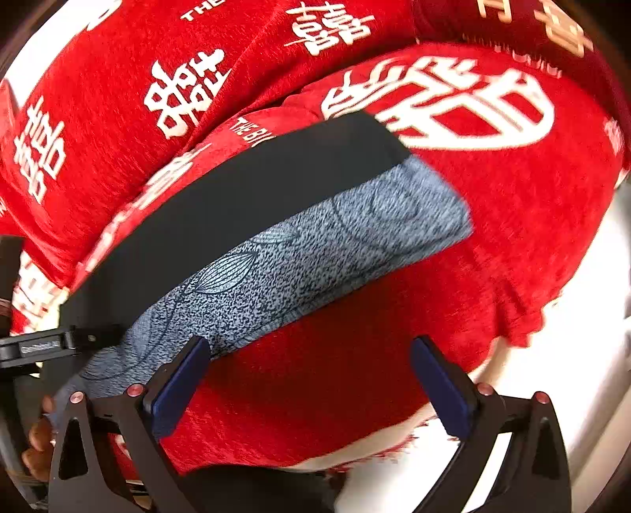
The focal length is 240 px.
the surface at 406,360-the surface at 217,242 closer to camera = the surface at 406,360
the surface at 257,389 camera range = 10.8 centimetres
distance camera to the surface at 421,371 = 9.1 centimetres
